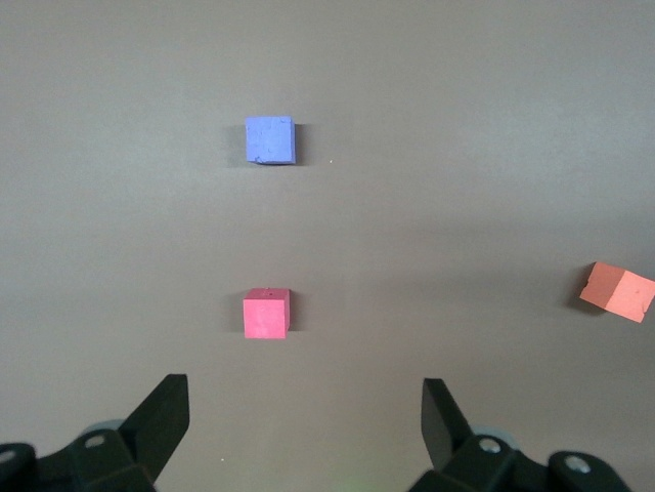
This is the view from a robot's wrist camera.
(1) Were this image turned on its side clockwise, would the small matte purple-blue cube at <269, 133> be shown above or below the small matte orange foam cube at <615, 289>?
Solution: above
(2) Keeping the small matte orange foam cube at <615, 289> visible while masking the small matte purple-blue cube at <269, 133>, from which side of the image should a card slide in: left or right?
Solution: left
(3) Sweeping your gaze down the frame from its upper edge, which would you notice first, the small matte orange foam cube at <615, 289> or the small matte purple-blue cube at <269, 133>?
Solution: the small matte purple-blue cube
